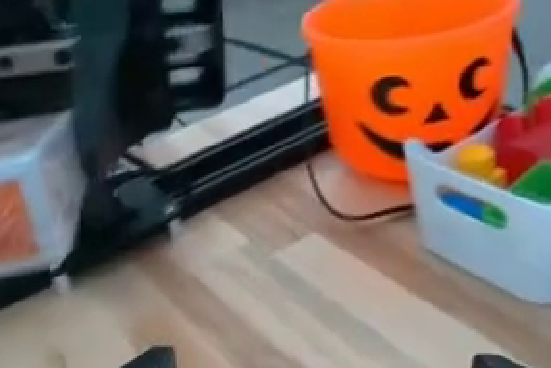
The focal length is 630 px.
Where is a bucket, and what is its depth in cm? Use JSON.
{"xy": [405, 66], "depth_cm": 46.7}
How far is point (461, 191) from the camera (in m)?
0.401
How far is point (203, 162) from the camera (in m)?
0.616
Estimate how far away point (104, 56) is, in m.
0.195
